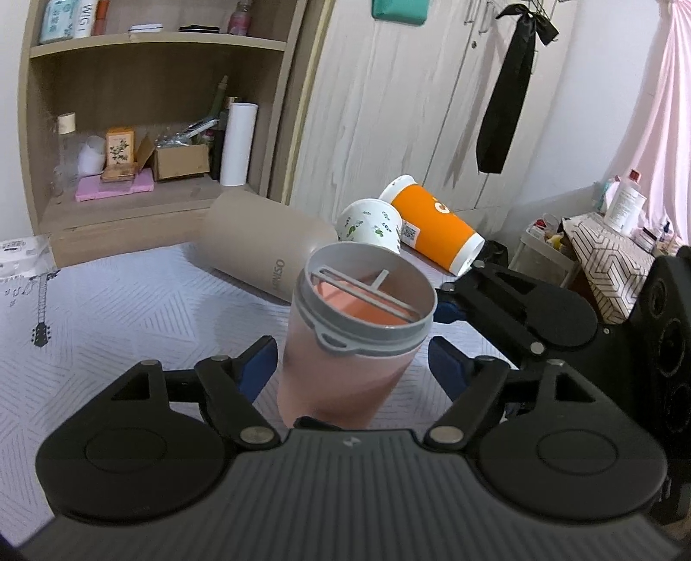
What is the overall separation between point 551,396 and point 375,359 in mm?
66

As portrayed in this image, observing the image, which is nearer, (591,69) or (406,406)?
(406,406)

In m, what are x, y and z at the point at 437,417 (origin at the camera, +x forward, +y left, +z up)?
(0.213, -0.065, -0.112)

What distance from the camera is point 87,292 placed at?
0.687 feet

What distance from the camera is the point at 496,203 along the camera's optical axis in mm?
1197

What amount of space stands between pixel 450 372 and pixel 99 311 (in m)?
0.256

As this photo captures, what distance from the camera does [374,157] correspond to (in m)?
0.669

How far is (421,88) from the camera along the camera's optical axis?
2.039 feet

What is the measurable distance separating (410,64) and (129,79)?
633 millimetres

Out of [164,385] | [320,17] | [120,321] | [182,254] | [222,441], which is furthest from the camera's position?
[320,17]

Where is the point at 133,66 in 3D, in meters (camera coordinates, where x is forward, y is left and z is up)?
(0.504, 0.494, 0.456)

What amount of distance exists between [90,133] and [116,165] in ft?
0.472

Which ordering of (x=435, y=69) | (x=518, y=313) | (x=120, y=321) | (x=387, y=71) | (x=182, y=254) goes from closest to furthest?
(x=518, y=313) < (x=120, y=321) < (x=182, y=254) < (x=387, y=71) < (x=435, y=69)

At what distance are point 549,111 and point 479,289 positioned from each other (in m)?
1.363

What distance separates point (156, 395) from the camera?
71 mm

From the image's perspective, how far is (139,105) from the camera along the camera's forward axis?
1.880 feet

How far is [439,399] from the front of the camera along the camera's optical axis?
0.228 m

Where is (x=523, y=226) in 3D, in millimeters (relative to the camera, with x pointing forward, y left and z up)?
(1280, -774, 172)

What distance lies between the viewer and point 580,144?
3.291 feet

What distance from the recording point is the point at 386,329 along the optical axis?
0.368 ft

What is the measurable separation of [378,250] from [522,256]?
3.442ft

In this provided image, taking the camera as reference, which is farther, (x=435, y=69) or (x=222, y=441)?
(x=435, y=69)
